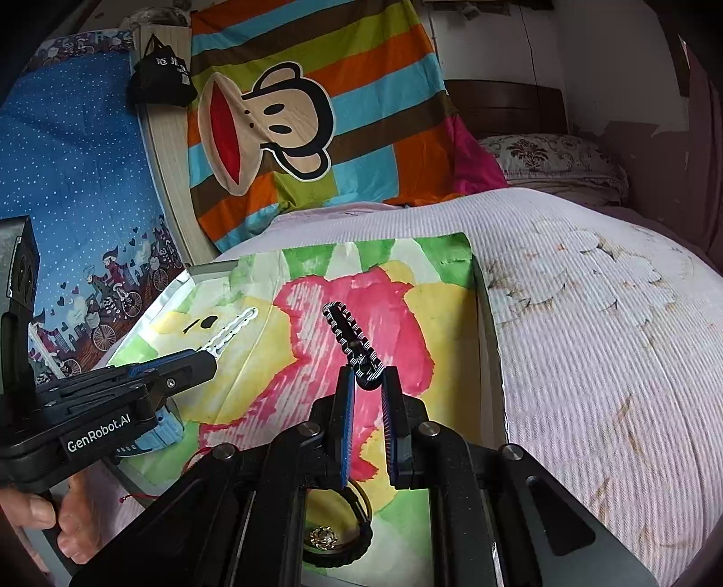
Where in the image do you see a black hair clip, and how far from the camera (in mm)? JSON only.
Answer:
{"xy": [350, 336], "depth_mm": 136}

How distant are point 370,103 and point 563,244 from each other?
1.198 m

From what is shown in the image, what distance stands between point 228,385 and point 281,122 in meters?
1.285

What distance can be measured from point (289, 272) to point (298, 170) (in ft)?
3.348

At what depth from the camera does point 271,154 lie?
102.9 centimetres

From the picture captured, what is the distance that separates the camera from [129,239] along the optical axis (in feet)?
2.348

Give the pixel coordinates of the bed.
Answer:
(610, 361)

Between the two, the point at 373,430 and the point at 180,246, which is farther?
the point at 180,246

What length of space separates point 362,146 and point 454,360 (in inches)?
47.00

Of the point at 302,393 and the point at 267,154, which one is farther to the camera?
the point at 267,154

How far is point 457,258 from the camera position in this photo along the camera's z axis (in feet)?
0.705

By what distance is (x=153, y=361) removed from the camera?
131 mm

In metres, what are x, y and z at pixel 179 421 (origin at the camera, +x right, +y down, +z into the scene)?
(-0.139, 0.088, 0.162)

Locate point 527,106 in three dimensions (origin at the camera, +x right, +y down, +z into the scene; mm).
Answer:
(813, -986, 934)

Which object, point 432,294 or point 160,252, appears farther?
point 160,252

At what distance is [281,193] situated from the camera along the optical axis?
1060 mm

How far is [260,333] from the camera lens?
0.237 meters

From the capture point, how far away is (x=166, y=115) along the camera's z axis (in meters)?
0.806

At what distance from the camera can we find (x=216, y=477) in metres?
0.055
